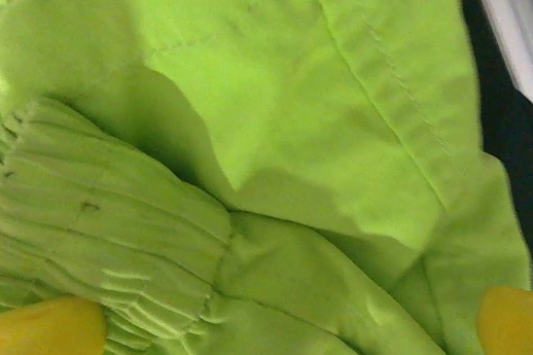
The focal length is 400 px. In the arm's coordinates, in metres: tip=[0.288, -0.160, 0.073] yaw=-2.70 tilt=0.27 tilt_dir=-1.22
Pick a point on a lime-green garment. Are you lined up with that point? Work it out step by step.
Lime-green garment: pixel (320, 306)
Spot straight below the gripper: (289, 293)
Gap right in the picture ≈ 0.008 m
Gap up in the picture ≈ -0.005 m
Picture right, in the arm's axes = (cos(yaw), sin(yaw)) = (cos(-2.70), sin(-2.70)) = (-0.904, -0.427)
Picture up, in the arm's axes = (-sin(yaw), cos(yaw)) = (0.427, -0.904)
Move = gap right * picture right + gap up * picture up = 0.008 * (-0.904, -0.427) + (-0.005) * (0.427, -0.904) = (-0.009, 0.001) m
New position = tip + move = (0.288, -0.160) + (-0.009, 0.001) = (0.279, -0.159) m
Distance to move = sqrt((-0.009)^2 + 0.001^2) = 0.009 m
Lined up (within 0.02 m)? 0.009 < 0.02, so yes
